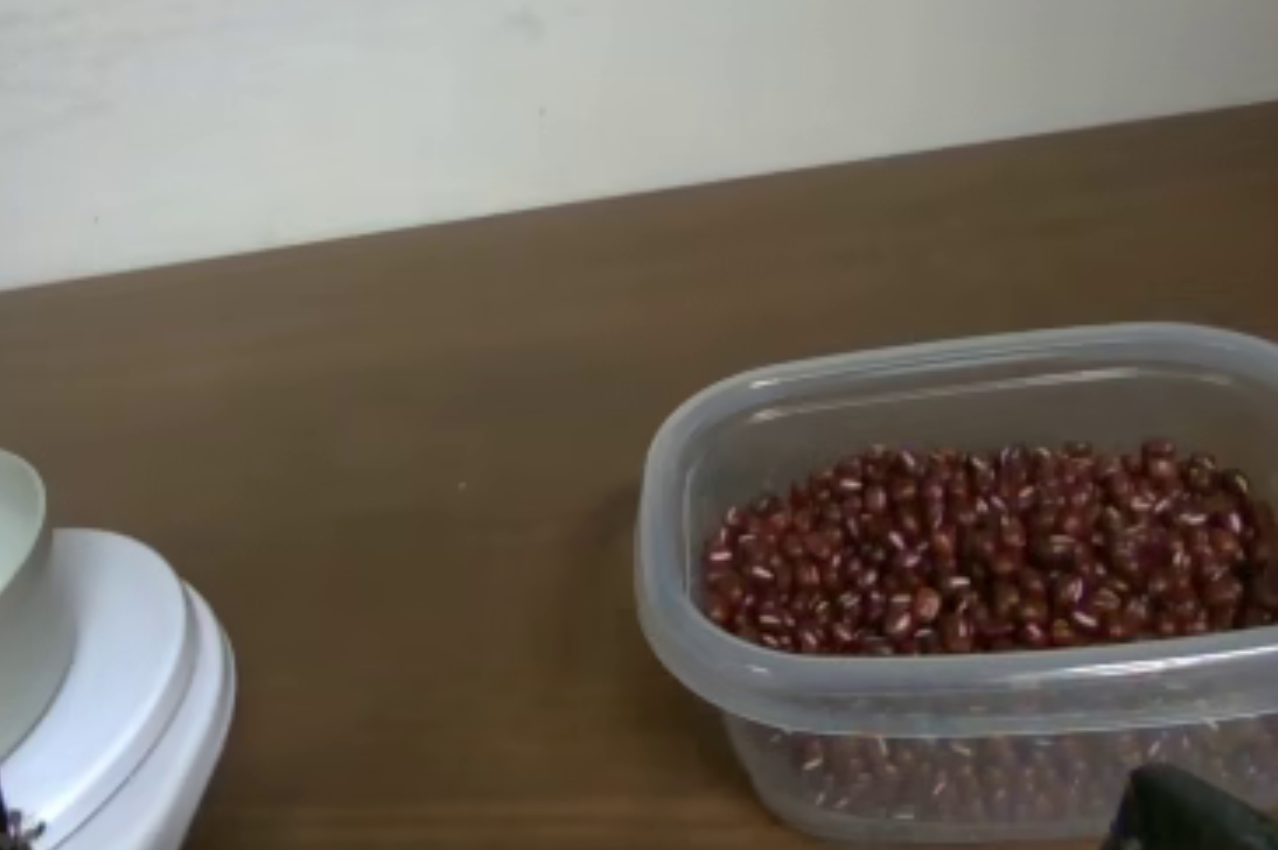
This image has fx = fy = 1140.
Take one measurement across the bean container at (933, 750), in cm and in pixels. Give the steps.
Physical size ≈ 12.1 cm
Opposite edges: (1029, 333), (1079, 834)
Size in the image = √((1079 - 1029)² + (834 - 333)²) = 503 px
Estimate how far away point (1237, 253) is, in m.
0.449
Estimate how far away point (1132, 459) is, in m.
0.284
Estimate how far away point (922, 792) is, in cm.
24.0
